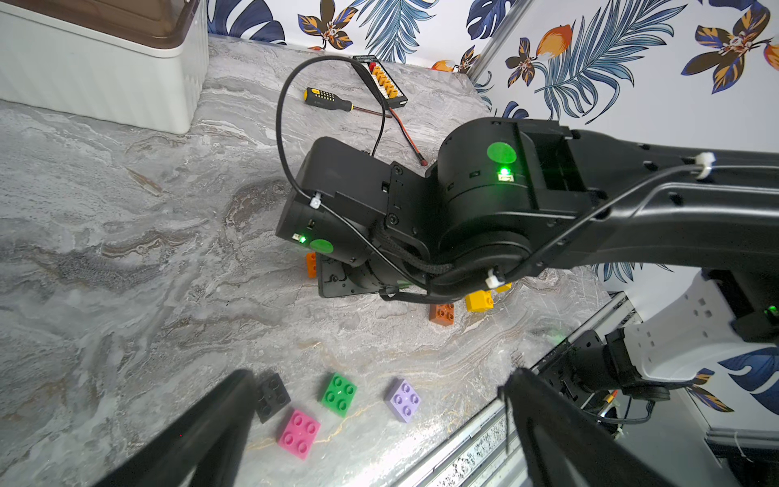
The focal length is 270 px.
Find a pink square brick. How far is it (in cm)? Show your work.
Pixel: (301, 430)
Endpoints: (285, 427), (313, 441)
Size in the image = sqrt((313 - 285)^2 + (441 - 427)^2) = 31 px
True size: about 3.2 cm
Distance from the camera = focal length * true size / size in the image = 270 * 3.2 / 31 = 27.9 cm
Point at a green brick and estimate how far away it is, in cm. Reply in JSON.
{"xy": [339, 394], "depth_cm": 30.9}
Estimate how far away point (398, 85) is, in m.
0.68
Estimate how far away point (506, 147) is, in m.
0.16
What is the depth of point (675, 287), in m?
0.59
